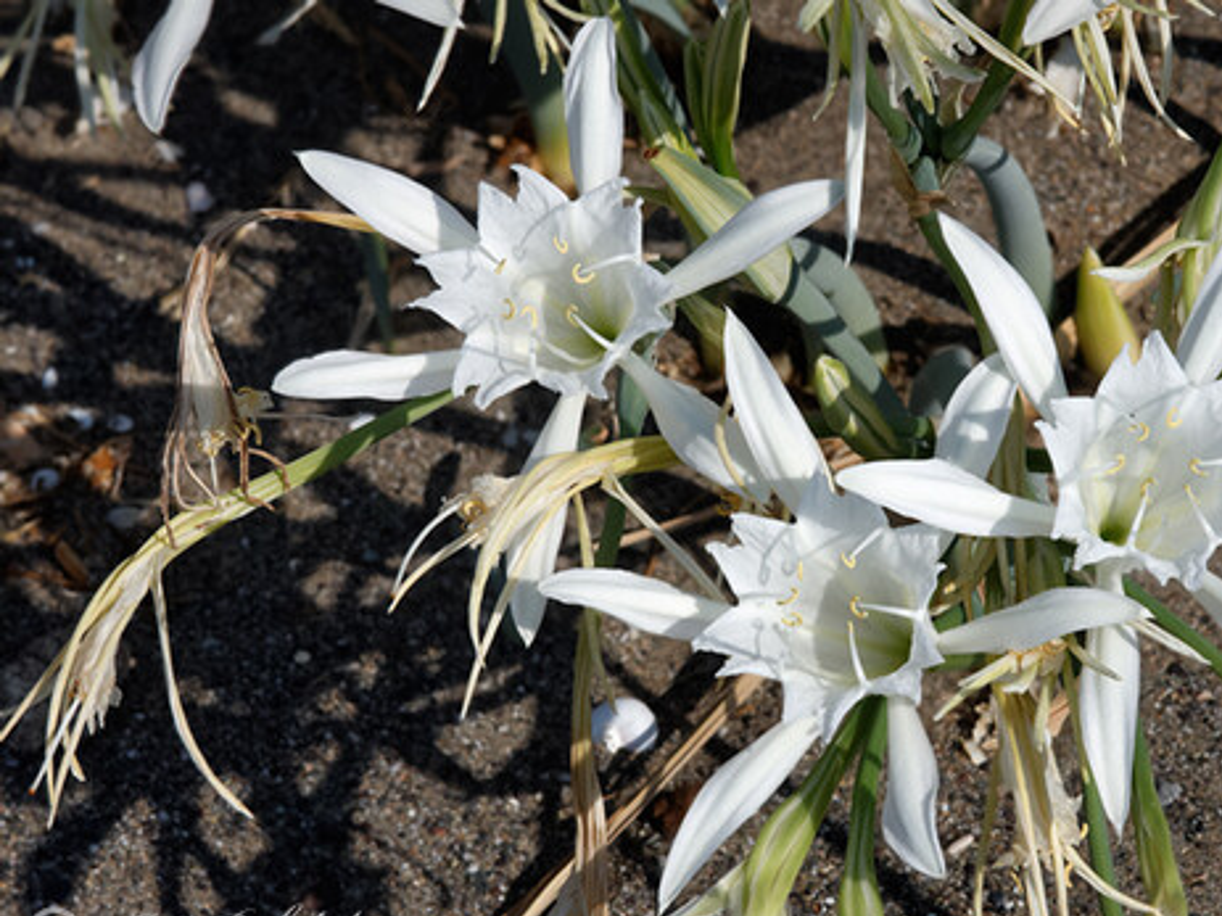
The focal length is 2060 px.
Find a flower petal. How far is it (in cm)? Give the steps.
Location: (552, 526)
Opposite edges: (523, 645), (568, 397)
Apparent span = sqrt((568 - 523)^2 + (645 - 397)^2) = 252 px
Real span: about 4.4 cm
Distance from the camera = focal length * real span / apparent span = 2060 * 4.4 / 252 = 36.0 cm
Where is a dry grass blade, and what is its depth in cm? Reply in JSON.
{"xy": [618, 822], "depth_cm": 42.7}
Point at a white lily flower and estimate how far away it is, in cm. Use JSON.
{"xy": [1154, 481], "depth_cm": 33.4}
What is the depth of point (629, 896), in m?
0.436
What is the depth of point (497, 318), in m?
0.341
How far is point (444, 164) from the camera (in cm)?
51.2
